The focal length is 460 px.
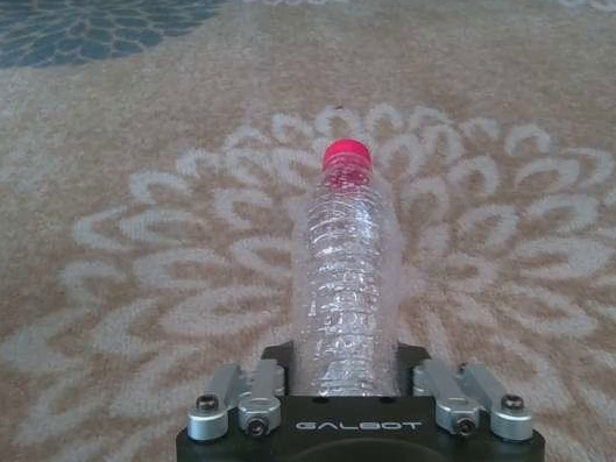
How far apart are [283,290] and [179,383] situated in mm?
81

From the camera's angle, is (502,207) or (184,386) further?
(502,207)

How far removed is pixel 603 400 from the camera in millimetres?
219

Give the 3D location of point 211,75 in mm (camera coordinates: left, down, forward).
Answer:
(103, -167, 497)

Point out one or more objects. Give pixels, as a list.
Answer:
- red cap [348,155]

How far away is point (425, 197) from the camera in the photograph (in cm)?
33.9

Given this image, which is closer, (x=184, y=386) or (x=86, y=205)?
(x=184, y=386)

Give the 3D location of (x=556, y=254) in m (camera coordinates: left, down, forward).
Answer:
(-0.162, 0.015, 0.292)

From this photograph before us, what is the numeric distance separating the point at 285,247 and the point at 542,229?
177 mm

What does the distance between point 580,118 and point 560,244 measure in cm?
17.9

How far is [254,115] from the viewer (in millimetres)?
432

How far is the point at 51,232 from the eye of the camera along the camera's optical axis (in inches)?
12.79

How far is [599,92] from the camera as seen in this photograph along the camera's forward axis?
0.445 metres

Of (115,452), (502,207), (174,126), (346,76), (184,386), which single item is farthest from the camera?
(346,76)

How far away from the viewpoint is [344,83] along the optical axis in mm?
474

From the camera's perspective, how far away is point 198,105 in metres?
0.451

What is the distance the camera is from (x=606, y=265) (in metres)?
0.283

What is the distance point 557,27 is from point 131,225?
558 mm
